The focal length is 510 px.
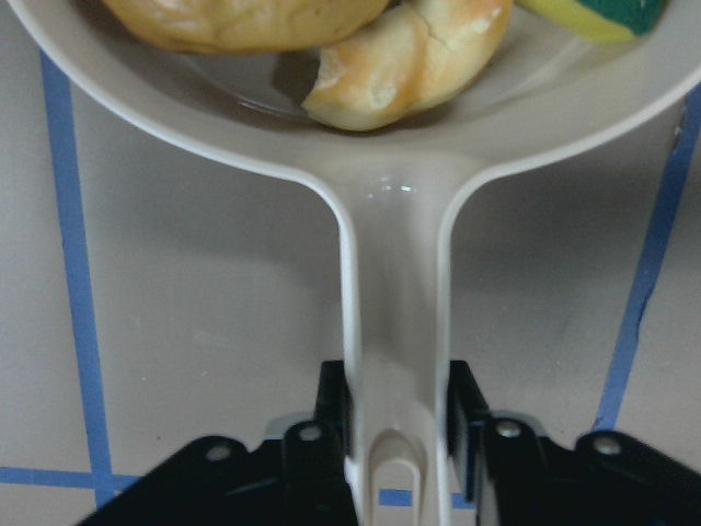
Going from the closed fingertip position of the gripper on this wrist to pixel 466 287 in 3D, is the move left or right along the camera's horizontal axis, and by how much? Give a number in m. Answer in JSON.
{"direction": "right", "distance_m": 0.034}

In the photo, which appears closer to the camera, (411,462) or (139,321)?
(411,462)

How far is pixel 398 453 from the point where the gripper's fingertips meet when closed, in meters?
0.022

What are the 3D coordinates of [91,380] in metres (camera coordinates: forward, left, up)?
(0.230, 0.120, -0.054)

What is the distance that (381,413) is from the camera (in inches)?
6.33

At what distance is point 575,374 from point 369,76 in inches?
6.32

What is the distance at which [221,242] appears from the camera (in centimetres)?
20.9

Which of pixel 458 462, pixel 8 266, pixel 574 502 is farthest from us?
pixel 8 266

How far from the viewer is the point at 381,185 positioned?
158 millimetres

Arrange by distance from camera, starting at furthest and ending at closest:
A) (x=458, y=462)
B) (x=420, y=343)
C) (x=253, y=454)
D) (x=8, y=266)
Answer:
1. (x=8, y=266)
2. (x=420, y=343)
3. (x=458, y=462)
4. (x=253, y=454)

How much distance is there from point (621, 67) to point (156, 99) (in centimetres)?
14.6

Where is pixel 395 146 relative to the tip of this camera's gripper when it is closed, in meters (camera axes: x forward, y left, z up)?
(0.011, -0.001, 0.077)

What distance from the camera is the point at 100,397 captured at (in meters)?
0.232

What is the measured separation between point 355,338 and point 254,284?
80mm

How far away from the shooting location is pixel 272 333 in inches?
8.76

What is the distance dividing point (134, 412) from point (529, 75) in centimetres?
22.0

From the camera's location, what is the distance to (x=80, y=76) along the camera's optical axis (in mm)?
133

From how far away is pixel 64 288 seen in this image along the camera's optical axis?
0.215m

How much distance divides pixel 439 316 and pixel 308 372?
9.6 cm

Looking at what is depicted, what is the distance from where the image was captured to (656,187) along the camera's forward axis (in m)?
0.203

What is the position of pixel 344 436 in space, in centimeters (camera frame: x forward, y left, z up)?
(13.5, 0.4, -4.6)

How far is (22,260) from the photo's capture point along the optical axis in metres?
0.211

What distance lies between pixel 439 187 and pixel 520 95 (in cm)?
6.3

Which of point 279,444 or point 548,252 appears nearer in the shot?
point 279,444

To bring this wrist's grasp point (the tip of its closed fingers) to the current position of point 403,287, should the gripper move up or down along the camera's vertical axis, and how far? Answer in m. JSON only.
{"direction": "up", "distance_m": 0.031}

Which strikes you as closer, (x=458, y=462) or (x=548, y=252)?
(x=458, y=462)

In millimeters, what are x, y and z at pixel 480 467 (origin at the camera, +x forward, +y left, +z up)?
(111, -26, -45)
